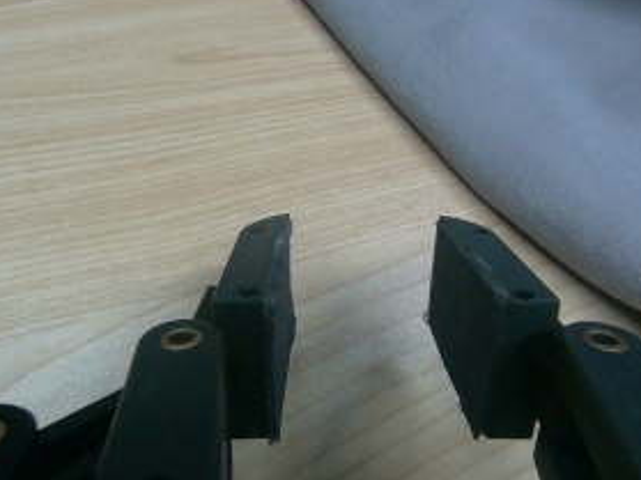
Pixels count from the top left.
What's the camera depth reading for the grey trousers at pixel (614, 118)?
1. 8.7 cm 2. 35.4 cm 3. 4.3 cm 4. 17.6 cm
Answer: 4. 17.6 cm
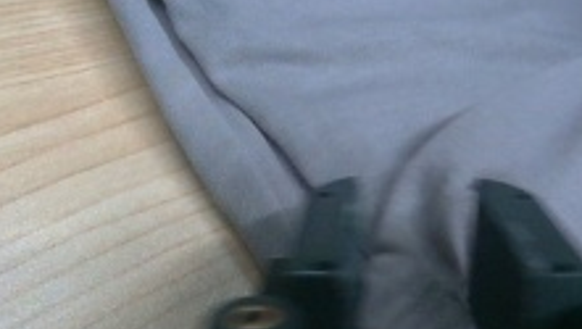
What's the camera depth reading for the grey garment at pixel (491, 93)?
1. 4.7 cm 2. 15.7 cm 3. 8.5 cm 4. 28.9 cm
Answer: 2. 15.7 cm
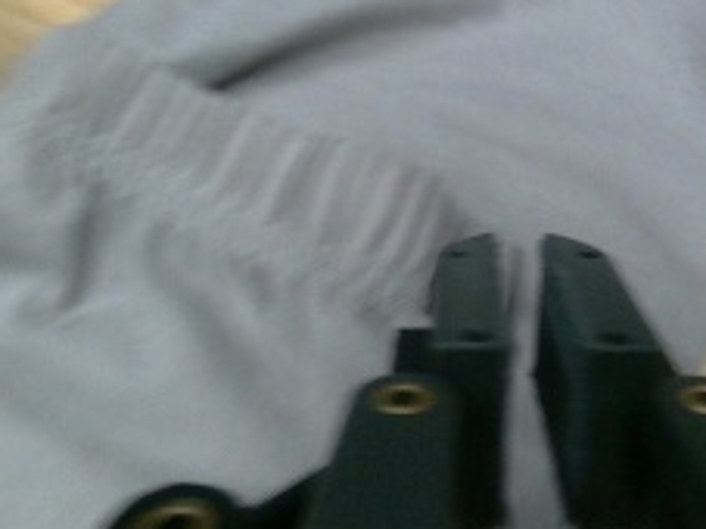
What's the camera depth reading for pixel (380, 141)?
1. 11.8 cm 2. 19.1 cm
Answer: 2. 19.1 cm
